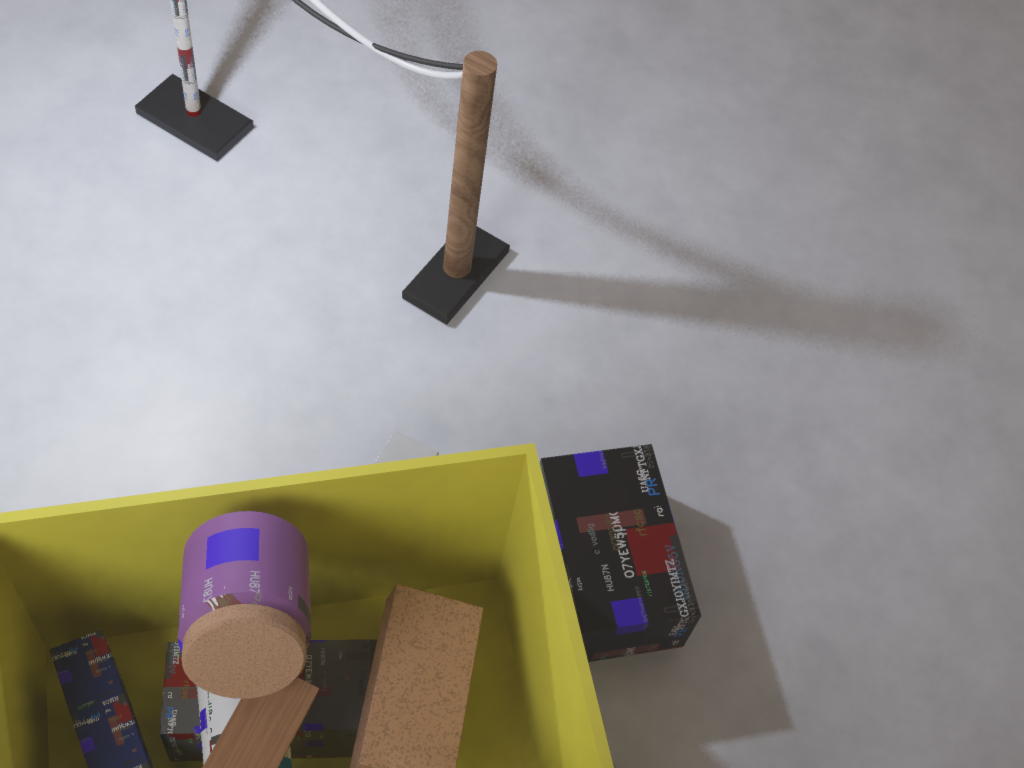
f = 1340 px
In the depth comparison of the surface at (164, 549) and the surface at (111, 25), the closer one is the surface at (164, 549).
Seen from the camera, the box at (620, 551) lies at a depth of 1076 mm.
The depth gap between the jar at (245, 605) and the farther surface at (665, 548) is 257 mm.
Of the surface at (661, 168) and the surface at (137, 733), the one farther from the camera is the surface at (661, 168).
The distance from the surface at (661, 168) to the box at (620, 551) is 482 mm.
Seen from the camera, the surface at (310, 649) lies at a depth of 1003 mm.
